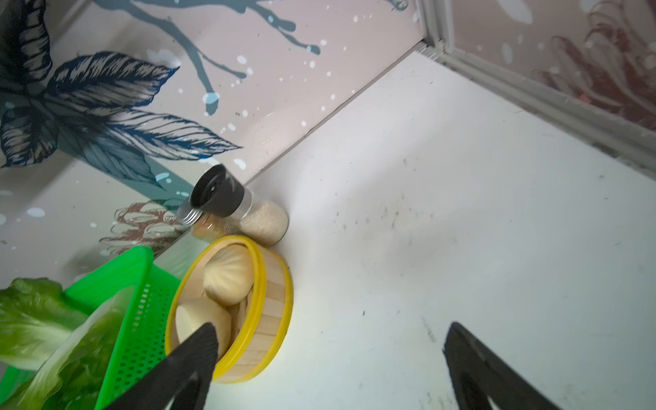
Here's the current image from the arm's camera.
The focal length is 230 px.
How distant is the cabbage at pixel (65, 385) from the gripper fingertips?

404 millimetres.

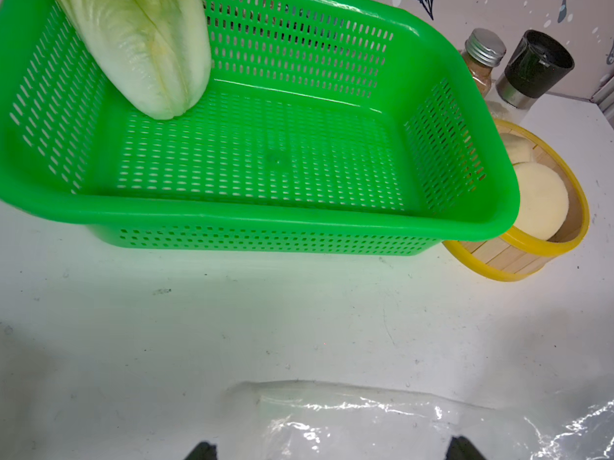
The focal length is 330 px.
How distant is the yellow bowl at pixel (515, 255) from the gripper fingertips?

301 millimetres.

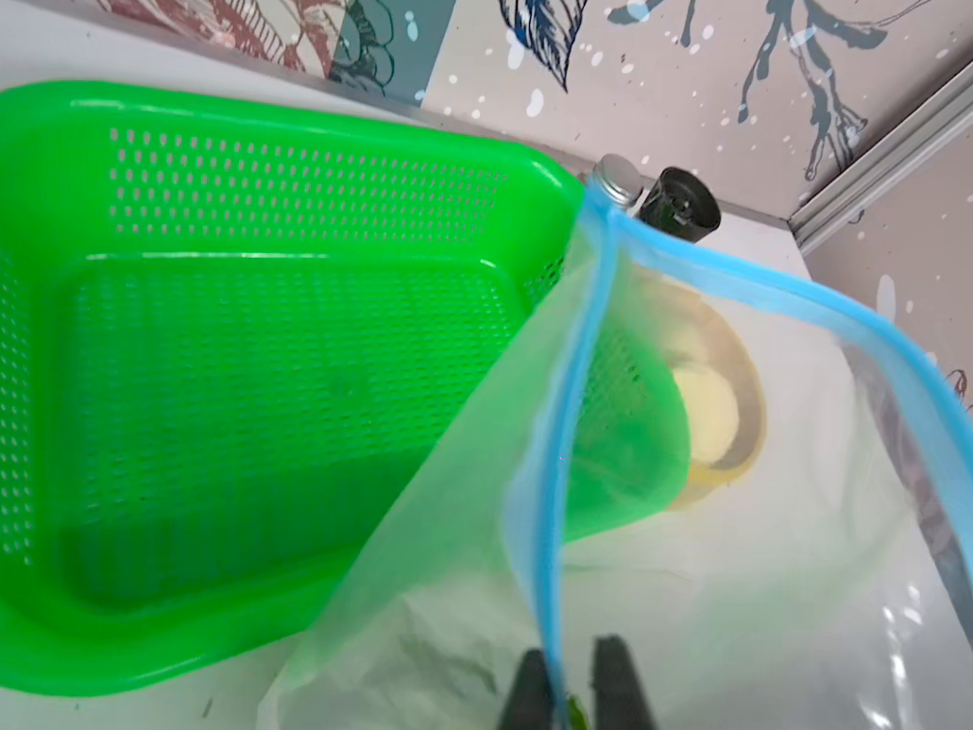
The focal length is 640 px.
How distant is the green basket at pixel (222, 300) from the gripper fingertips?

376 millimetres.

